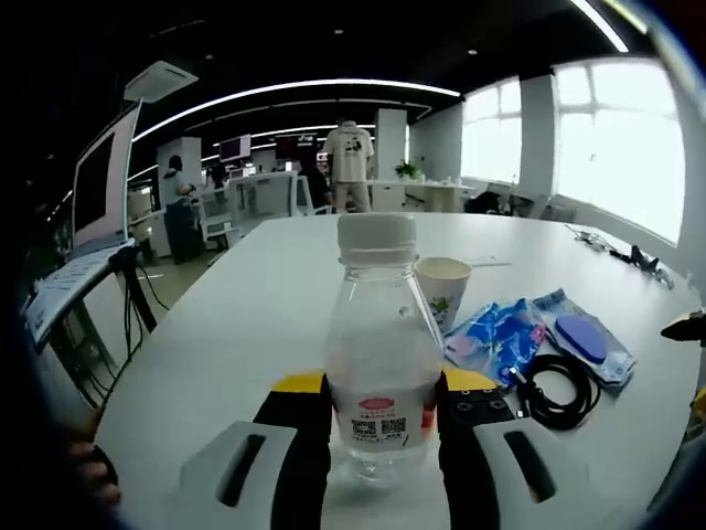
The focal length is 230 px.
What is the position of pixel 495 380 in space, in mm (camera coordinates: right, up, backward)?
(120, -108, -194)

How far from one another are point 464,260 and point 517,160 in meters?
3.186

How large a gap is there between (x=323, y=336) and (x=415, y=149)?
21.495ft

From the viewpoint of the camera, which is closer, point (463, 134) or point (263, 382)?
point (263, 382)

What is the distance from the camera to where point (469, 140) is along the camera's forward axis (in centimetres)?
361.5

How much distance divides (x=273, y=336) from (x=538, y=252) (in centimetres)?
72.1

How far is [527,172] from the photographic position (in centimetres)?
241.1

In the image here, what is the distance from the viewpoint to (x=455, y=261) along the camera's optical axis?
11.82 inches

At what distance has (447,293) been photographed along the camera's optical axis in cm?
26.3

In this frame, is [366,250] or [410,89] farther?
[410,89]

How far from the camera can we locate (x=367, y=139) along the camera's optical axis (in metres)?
2.335

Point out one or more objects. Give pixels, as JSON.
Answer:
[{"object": "water bottle", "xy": [383, 359]}]

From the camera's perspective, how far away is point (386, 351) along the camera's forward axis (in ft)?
0.270

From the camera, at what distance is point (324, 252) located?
556mm

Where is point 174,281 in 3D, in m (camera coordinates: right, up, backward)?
(-2.383, -0.098, -2.004)

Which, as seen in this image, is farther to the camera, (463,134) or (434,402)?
(463,134)

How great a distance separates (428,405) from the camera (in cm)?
9.0

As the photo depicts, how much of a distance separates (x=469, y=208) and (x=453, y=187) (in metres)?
0.640
